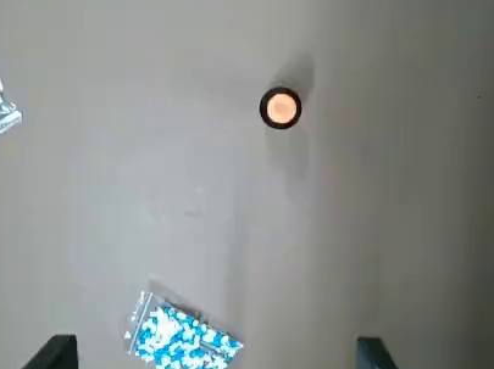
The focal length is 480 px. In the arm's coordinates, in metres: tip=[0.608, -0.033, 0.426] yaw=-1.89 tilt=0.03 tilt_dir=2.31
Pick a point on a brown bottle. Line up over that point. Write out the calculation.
Brown bottle: at (279, 108)
Going straight down, the gripper lands at: (249, 179)
Error right in the picture ≈ 0.033 m
Error up in the picture ≈ 0.084 m
Picture right, in the arm's axes = (cos(yaw), sin(yaw)) = (cos(-1.89), sin(-1.89)) = (-0.314, -0.949)
Picture up, in the arm's axes = (-sin(yaw), cos(yaw)) = (0.949, -0.314)
Move = error right * picture right + error up * picture up = 0.033 * (-0.314, -0.949) + 0.084 * (0.949, -0.314) = (0.069, -0.058) m
Goal = tip + move = (0.608, -0.033) + (0.069, -0.058) = (0.677, -0.091) m
Length of the move = sqrt(0.069^2 + (-0.058)^2) = 0.090 m
Lined up already (within 0.02 m)? 0.090 >= 0.02, so no
